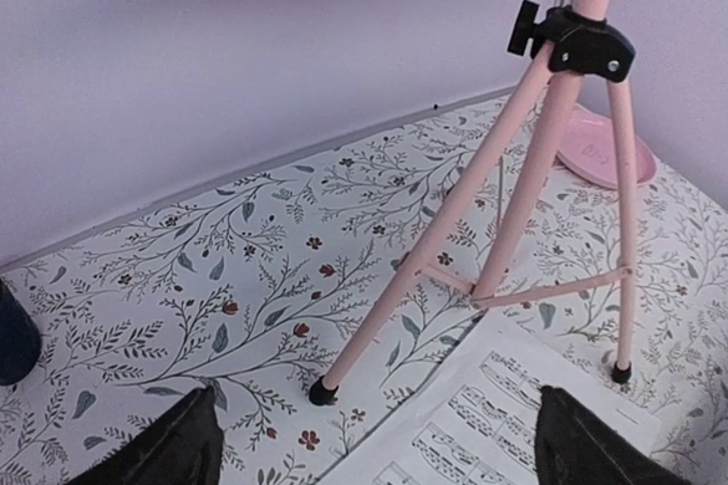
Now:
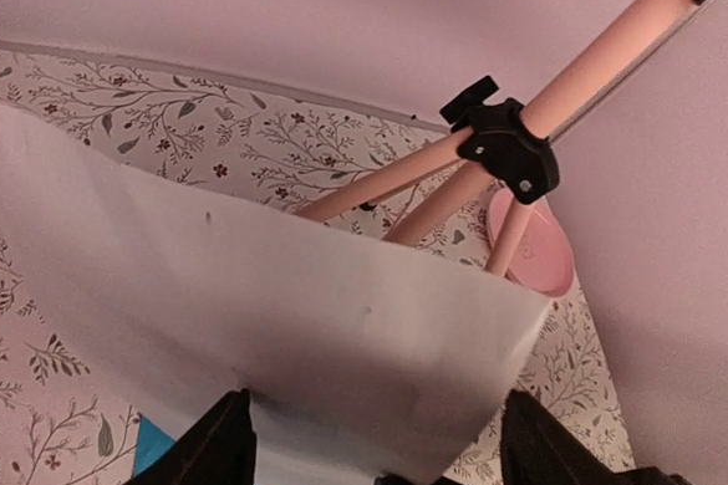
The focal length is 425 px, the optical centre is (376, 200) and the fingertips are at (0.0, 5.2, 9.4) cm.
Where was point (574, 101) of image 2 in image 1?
out of view
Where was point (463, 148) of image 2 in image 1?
[552, 62]
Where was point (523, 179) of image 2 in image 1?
[609, 61]
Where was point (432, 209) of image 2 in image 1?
[540, 155]
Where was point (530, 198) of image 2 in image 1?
[621, 76]
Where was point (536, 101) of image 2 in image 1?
out of view
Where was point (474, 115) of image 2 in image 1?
[544, 29]
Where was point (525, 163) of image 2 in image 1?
[605, 46]
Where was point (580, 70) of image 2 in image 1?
out of view
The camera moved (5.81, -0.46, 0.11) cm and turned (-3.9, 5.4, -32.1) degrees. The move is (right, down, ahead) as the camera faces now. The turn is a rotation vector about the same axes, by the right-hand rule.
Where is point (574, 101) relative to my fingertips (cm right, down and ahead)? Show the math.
In image 1: out of view, so can't triangulate
Depth ≈ 18.2 cm
Right of the camera ≈ 9.4 cm
Down from the camera ≈ -4.7 cm
Offset = (right, down, depth) - fingertips = (9.4, -4.7, 18.2) - (0.0, 5.2, 9.4) = (9.4, -9.9, 8.8) cm
Between the fingers? no
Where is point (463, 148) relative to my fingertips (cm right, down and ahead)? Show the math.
In image 1: (552, 62)
Lens distortion: too large to triangulate
Depth ≈ 20.2 cm
Right of the camera = (x - centre x) · depth / focal length = (463 - 376) · 20.2 / 425 = 4.1 cm
Down from the camera = (y - centre y) · depth / focal length = (148 - 200) · 20.2 / 425 = -2.5 cm
Offset = (right, down, depth) - fingertips = (4.1, -2.5, 20.2) - (0.0, 5.2, 9.4) = (4.1, -7.7, 10.8) cm
Between the fingers? no
